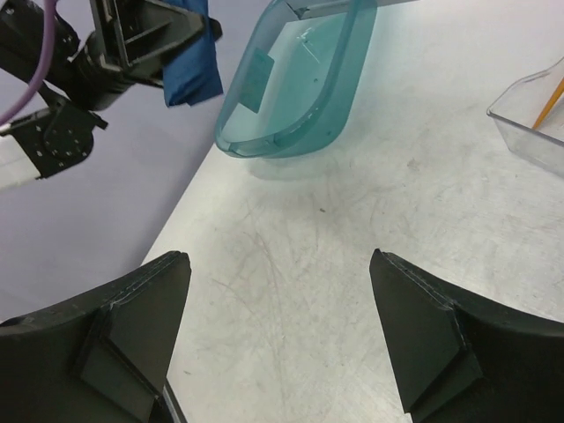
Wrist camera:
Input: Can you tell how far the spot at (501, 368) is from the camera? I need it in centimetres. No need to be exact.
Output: Estimated at 6 cm.
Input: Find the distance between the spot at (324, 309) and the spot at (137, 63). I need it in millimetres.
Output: The distance is about 318 mm.
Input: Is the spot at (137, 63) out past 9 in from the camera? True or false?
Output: True
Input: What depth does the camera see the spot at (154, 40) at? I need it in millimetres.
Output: The camera is 295 mm from the spot at (154, 40).
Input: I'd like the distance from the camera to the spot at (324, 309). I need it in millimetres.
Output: Close to 404 mm.
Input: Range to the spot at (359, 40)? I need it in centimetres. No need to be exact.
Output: Roughly 50 cm.
